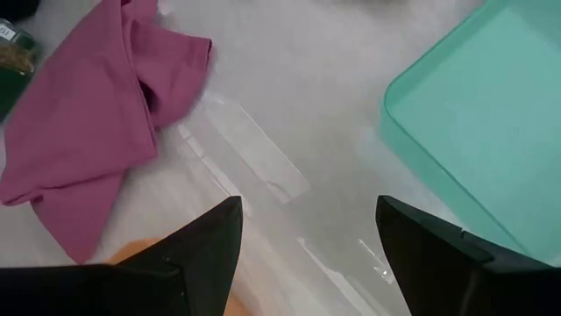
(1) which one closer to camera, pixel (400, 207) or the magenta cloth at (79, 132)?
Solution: pixel (400, 207)
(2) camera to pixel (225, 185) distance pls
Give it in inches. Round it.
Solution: 10 in
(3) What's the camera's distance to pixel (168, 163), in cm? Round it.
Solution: 27 cm
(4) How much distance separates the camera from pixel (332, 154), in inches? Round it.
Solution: 10 in
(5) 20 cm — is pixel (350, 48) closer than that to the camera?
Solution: no
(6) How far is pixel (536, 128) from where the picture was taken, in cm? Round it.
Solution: 23 cm
